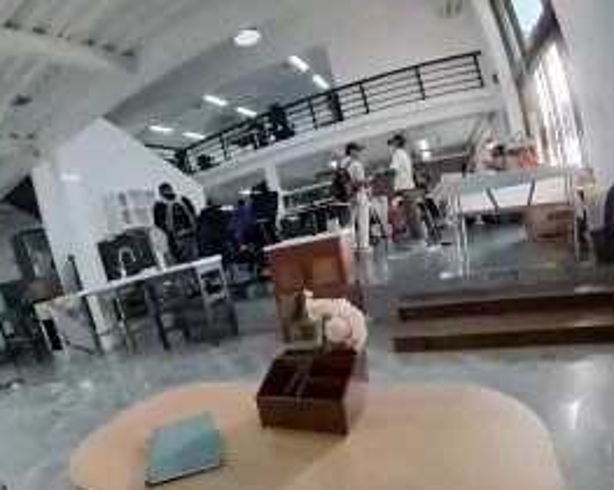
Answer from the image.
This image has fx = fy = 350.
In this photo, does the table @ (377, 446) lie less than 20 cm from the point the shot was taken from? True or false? false
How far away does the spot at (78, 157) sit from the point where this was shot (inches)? approximately 152.2 in
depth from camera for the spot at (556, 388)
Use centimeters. approximately 131.0 cm
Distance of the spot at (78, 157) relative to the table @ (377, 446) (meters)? approximately 4.653 m
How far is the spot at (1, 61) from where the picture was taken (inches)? approximately 87.8 in
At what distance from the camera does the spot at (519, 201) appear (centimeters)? approximately 295.7 cm
